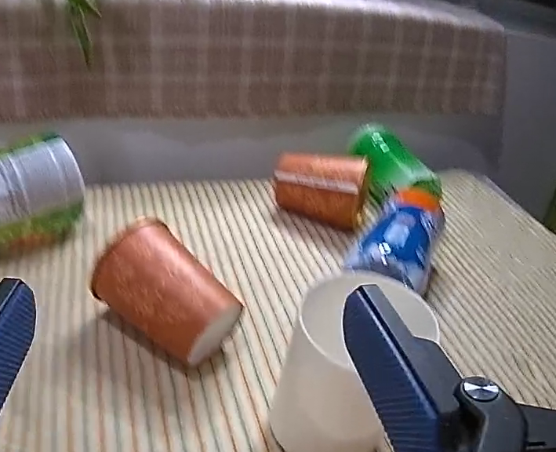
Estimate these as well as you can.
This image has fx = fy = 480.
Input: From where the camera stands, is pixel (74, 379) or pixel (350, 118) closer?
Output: Pixel (74, 379)
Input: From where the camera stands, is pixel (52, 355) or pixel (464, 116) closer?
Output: Pixel (52, 355)
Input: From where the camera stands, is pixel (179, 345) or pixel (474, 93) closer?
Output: Pixel (179, 345)
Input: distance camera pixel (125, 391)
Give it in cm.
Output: About 28.0 centimetres
